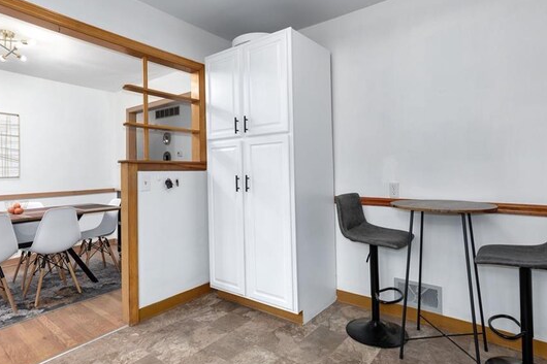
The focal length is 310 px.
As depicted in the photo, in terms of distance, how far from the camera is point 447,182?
231 cm

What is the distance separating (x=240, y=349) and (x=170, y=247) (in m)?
1.04

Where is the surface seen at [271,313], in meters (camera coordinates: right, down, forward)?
(-0.02, 1.07, 2.61)

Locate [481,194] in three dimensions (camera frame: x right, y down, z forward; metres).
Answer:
(1.43, 0.08, 2.20)

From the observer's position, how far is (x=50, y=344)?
2183mm

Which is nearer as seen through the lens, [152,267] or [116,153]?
[152,267]

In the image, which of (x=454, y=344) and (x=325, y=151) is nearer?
(x=454, y=344)

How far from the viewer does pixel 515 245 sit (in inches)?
76.1

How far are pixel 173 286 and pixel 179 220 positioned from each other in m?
0.57

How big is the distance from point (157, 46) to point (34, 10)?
35.1 inches

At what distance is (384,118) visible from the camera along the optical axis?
257 cm

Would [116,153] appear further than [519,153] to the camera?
Yes

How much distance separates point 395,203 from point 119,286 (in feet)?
9.50

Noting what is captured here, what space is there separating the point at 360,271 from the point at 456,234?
32.3 inches

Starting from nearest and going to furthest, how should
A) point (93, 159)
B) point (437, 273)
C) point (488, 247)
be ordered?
point (488, 247) → point (437, 273) → point (93, 159)

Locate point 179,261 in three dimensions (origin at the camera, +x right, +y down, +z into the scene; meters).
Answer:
(-0.84, 0.70, 2.78)

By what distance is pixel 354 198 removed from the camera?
2537 millimetres

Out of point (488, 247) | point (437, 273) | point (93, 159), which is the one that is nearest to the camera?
point (488, 247)

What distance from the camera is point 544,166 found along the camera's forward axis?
1.99 metres

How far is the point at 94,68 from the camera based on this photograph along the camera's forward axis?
4.02 meters

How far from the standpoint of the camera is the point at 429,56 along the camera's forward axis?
7.73 feet

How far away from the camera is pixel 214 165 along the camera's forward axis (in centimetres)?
283

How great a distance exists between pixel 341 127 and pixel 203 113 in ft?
4.29
